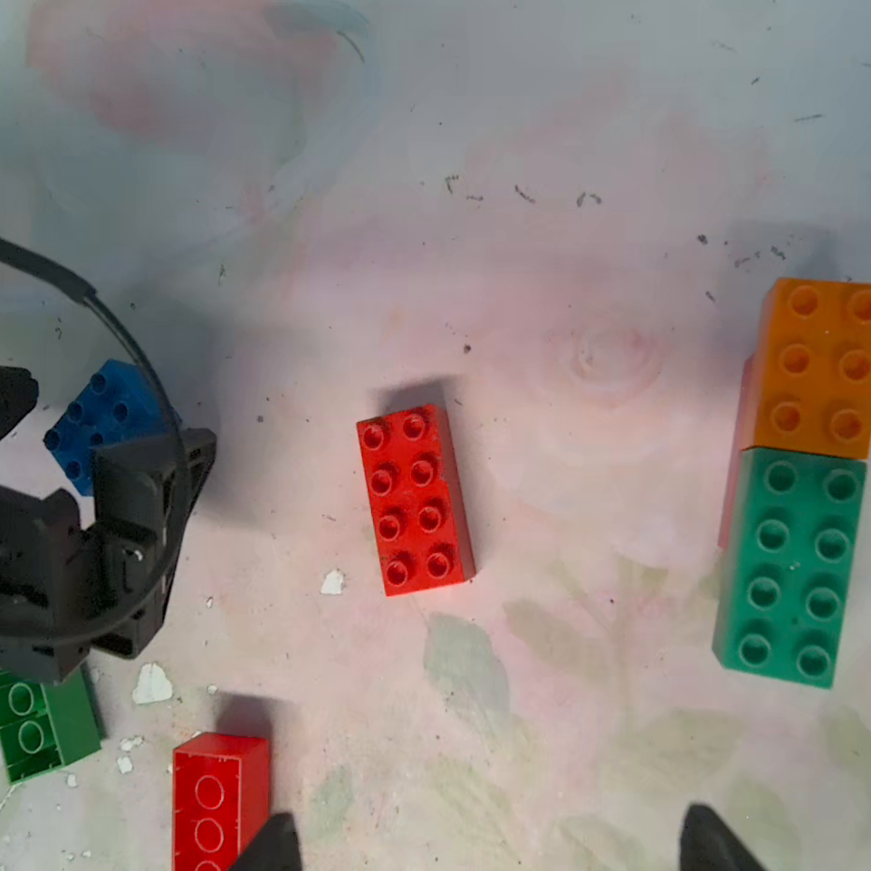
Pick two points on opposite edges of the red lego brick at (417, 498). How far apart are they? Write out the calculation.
Actual size ≈ 3.5 cm
Endpoints: (371, 507), (460, 491)
Apparent size = √((460 − 371)² + (507 − 491)²) = 90 px
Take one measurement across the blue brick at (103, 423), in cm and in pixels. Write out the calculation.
Actual size ≈ 5.2 cm
Endpoints: (57, 463), (147, 386)
Apparent size = √((147 − 57)² + (463 − 386)²) = 118 px
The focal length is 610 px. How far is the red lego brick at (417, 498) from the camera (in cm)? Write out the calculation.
Distance = focal length × actual size / apparent size = 610 × 3.5 / 90 = 23.7 cm
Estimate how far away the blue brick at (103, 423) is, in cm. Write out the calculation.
Distance = focal length × actual size / apparent size = 610 × 5.2 / 118 = 26.9 cm
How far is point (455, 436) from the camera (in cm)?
24.9
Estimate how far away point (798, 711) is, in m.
0.218
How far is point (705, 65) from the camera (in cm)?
22.8
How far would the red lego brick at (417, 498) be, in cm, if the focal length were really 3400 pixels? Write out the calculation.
Distance = focal length × actual size / apparent size = 3400 × 3.5 / 90 = 132.2 cm
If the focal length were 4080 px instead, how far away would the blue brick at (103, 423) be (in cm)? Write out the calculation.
Distance = focal length × actual size / apparent size = 4080 × 5.2 / 118 = 179.8 cm
